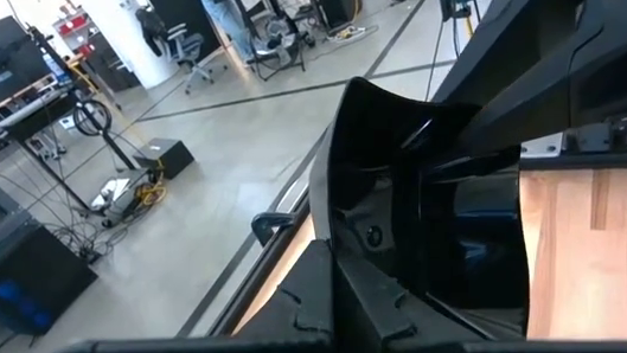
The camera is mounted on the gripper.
Depth-wise, which is further back, the spot at (61,103) or the spot at (242,78)? spot at (242,78)
Depth-wise, which is further back, the spot at (493,205) or the spot at (6,283)? spot at (6,283)
Depth-wise, which is further back, the spot at (10,39) or the spot at (424,167)? spot at (10,39)
Let me know whether the spot at (432,262) is farther from the camera than 0.08 meters. yep
Estimate how far the spot at (493,205) lies from the spot at (242,78) in the physical scene. Measure in m. Roughly is fine. Just the number. 4.5
how far apart the spot at (424,167) and the spot at (10,39)
Measure in m. Roughly is fine. Just the number. 3.1
What distance separates the spot at (61,103) from the spot at (432,262), in m? Roughly is fine. Just the number. 3.1
